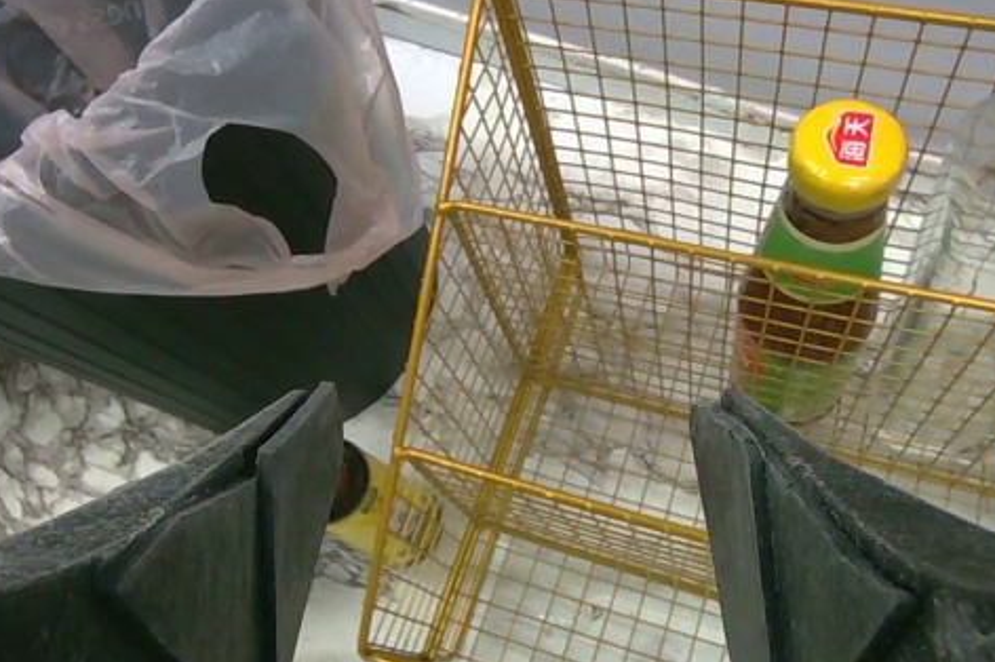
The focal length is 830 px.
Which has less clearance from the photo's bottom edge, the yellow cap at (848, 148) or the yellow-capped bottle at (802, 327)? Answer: The yellow-capped bottle.
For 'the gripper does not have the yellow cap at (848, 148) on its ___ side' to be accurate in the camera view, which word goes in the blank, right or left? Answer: Left.
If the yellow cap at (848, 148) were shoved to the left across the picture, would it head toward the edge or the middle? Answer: The middle.
